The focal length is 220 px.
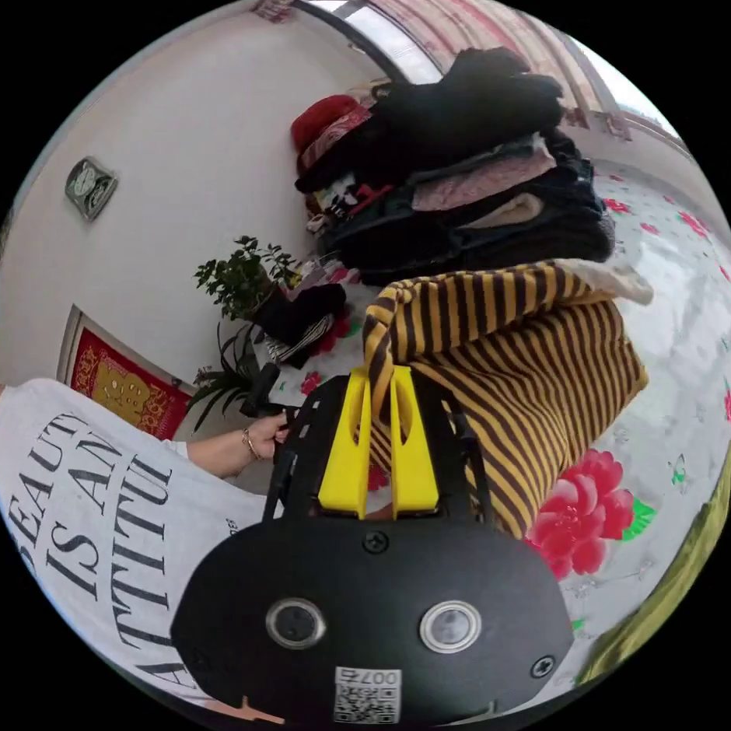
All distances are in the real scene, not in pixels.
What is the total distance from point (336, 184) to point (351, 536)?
2.241 feet

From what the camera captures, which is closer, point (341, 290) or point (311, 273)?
point (341, 290)

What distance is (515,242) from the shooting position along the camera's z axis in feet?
1.345

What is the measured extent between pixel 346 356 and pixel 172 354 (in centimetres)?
130.0

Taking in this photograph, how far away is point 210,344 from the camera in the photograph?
1.265 m

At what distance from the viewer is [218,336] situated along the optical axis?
4.136 ft

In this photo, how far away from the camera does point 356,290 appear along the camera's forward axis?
87.0 centimetres

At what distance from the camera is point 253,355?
1199mm

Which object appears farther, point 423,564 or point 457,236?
point 457,236

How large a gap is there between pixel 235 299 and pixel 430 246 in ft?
2.791

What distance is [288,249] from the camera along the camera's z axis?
4.344ft

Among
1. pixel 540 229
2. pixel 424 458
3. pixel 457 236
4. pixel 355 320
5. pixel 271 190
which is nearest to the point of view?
pixel 424 458

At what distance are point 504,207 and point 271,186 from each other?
142.3 centimetres

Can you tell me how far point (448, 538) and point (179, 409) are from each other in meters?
2.343

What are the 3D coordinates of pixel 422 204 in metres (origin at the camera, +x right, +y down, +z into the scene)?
(0.135, -0.383, 0.427)

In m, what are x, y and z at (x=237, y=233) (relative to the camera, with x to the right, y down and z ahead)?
(-0.797, -0.823, 1.081)

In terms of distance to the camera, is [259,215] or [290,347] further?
[259,215]

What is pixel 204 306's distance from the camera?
114.2 centimetres

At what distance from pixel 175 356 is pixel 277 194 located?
1264 mm

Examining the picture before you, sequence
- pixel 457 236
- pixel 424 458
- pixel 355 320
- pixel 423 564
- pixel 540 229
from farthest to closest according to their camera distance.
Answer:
pixel 355 320 → pixel 457 236 → pixel 540 229 → pixel 424 458 → pixel 423 564

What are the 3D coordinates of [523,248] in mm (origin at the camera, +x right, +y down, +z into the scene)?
(379, -283, 398)

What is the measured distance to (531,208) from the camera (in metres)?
0.309

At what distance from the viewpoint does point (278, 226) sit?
121.7 centimetres
